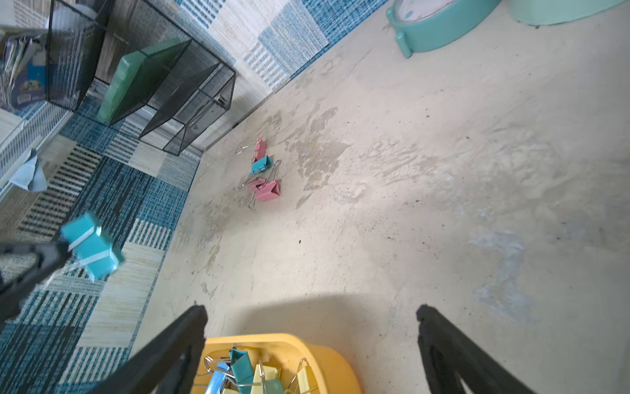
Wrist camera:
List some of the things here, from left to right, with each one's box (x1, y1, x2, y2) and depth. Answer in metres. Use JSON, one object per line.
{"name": "blue woven rug", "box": [0, 115, 200, 393], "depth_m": 0.551}
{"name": "black wire mesh organizer", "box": [47, 0, 236, 155], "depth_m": 0.639}
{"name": "green book", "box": [97, 38, 190, 124], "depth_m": 0.461}
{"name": "yellow bowl", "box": [191, 334, 361, 394], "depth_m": 0.163}
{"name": "pink binder clip", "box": [252, 137, 266, 163], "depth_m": 0.484}
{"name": "pink binder clip", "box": [256, 181, 280, 201], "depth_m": 0.393}
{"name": "teal round container", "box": [386, 0, 500, 58], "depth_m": 0.259}

